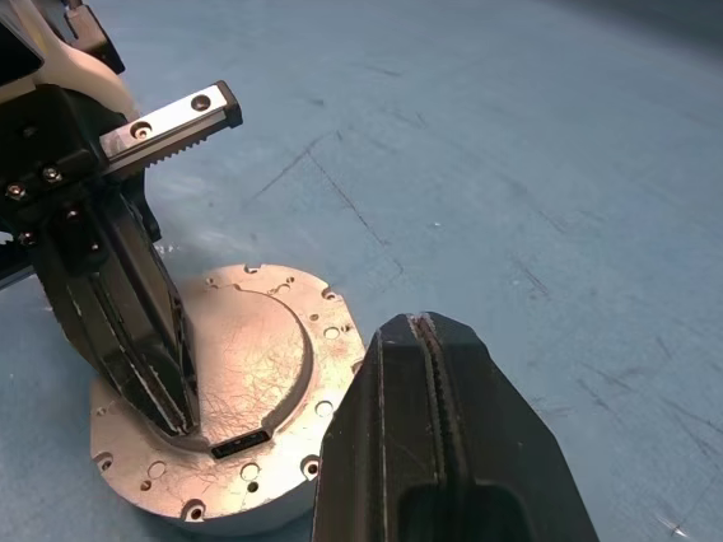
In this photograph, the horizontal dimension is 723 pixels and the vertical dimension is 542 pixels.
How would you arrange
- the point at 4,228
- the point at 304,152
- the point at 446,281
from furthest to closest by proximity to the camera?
1. the point at 304,152
2. the point at 446,281
3. the point at 4,228

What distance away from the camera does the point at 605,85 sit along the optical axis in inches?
14.44

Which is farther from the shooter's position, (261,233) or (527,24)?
(527,24)

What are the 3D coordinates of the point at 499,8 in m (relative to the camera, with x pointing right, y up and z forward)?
(0.128, 0.243, 0.458)

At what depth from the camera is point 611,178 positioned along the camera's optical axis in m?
0.29

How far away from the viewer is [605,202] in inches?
11.04

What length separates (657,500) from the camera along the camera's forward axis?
0.18 meters

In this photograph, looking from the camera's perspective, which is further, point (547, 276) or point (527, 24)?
point (527, 24)

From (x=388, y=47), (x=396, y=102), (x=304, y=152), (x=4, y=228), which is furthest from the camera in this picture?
(x=388, y=47)

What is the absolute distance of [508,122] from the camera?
0.33m

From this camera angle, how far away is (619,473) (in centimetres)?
18.2

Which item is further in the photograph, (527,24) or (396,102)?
(527,24)

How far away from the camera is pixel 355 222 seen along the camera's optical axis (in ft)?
0.89

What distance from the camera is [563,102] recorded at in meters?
0.35

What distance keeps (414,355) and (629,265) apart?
21.4 cm

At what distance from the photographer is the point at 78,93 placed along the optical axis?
0.478ft

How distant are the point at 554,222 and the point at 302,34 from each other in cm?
28.2

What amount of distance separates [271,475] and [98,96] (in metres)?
0.13

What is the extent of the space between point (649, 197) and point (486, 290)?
125 millimetres

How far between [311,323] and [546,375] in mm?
105

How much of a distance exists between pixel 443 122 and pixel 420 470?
30.4 cm

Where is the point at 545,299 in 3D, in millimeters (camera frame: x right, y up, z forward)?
(87, -14, 235)

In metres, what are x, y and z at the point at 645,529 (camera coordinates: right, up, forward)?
(0.098, -0.090, 0.170)
